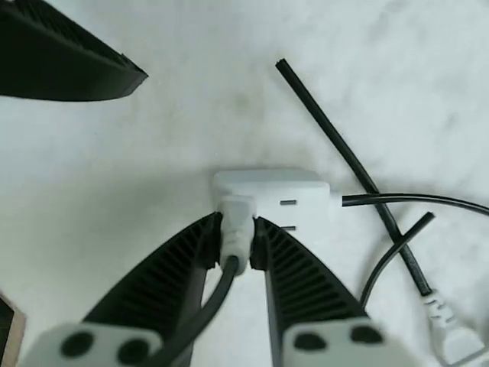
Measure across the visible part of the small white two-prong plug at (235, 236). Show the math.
Physical size ≈ 1.2 cm
Edges: (221, 236), (254, 236)
Apparent size = 254 - 221 = 33 px
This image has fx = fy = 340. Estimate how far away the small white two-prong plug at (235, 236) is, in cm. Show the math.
Distance from the camera = focal length · physical size / apparent size = 340 · 1.2 / 33 = 12.4 cm
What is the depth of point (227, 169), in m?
0.164
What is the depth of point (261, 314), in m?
0.174
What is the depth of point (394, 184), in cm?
16.6
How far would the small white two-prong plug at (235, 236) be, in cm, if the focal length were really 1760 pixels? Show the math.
Distance from the camera = focal length · physical size / apparent size = 1760 · 1.2 / 33 = 64.0 cm
